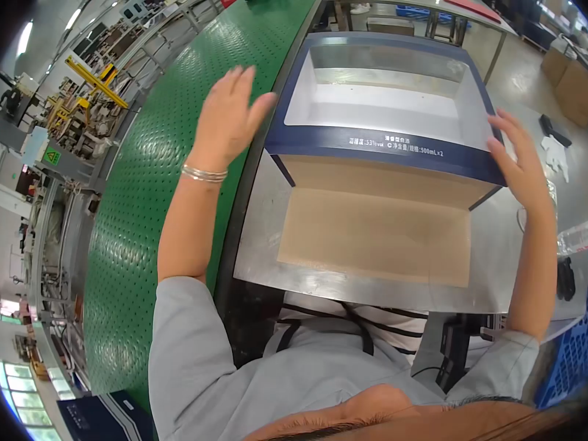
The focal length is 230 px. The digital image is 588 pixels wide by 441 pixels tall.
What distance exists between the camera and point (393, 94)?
0.48 meters

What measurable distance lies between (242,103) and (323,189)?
0.822ft

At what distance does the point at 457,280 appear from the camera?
33.8 centimetres

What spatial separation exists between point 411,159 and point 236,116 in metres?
0.25

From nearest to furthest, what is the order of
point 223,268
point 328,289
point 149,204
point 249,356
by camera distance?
point 328,289
point 223,268
point 249,356
point 149,204

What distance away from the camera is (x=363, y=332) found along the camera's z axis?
1.443 feet

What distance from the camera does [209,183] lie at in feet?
0.93

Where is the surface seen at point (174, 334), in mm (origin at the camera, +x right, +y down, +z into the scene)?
(-156, 144, 233)

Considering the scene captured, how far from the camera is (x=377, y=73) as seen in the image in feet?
1.76

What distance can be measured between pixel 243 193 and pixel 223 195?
51mm

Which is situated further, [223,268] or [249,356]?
[249,356]

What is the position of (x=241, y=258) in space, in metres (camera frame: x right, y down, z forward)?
(-0.113, 0.080, 0.470)

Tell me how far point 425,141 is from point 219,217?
0.44 metres

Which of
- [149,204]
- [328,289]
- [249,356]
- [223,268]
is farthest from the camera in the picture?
[149,204]

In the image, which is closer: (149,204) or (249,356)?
(249,356)

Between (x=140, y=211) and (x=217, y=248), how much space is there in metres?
0.36

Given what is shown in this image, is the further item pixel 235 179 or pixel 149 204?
pixel 149 204

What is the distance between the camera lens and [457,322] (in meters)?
0.76

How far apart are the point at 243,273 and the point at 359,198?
284 mm

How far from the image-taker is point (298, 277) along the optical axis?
42.6 centimetres

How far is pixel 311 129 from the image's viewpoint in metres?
0.32

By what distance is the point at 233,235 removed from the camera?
1.598 ft

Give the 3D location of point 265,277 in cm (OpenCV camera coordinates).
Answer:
(-5.8, 11.4, 44.1)
